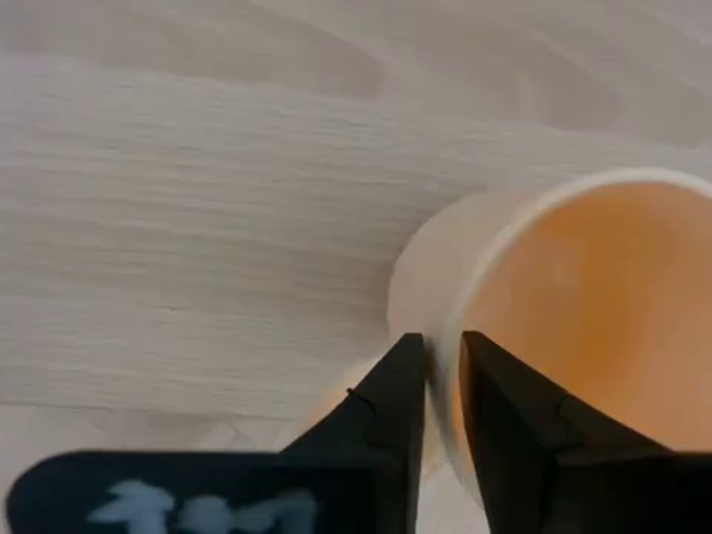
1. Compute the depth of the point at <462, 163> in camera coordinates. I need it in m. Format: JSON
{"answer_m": 0.183}
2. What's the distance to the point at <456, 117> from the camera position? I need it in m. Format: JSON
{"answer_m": 0.181}
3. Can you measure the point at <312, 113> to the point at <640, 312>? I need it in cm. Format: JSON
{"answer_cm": 13.2}
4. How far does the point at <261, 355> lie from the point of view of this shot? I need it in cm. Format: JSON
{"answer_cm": 18.5}
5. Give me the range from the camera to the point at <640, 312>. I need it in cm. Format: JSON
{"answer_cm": 14.6}
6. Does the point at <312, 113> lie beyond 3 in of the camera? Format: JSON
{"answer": true}
